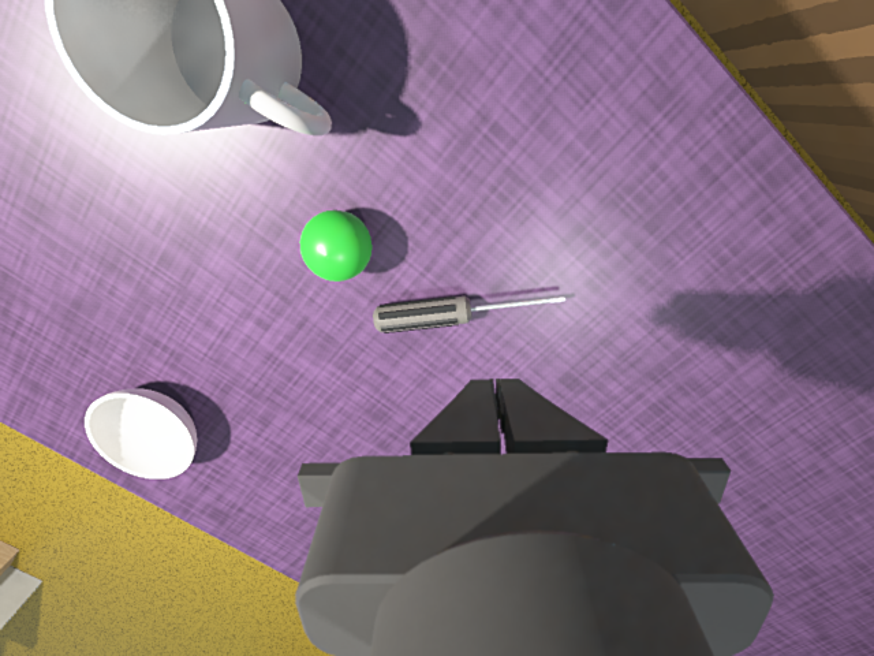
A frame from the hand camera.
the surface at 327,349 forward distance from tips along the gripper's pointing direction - 16.4cm
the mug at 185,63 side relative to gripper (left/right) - left
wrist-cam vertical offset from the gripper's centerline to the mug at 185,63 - up: 11.5cm
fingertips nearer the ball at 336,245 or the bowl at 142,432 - the ball
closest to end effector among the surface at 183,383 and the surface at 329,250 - the surface at 329,250
